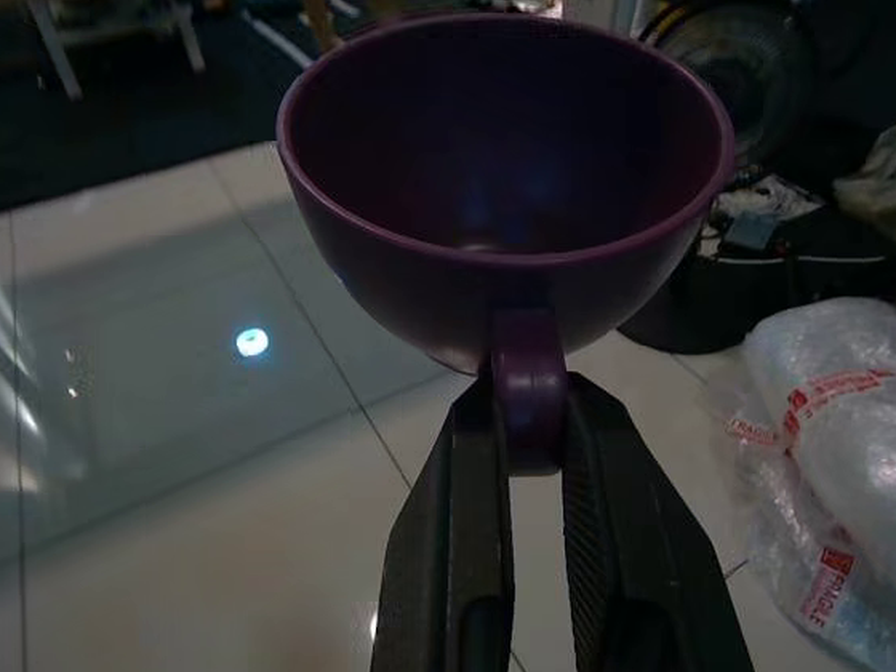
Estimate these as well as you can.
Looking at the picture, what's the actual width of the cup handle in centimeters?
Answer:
1.0 cm
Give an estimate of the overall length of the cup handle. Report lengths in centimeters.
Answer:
2.5 cm
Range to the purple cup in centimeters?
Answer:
16.9 cm
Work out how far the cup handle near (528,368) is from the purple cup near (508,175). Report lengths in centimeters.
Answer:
8.8 cm
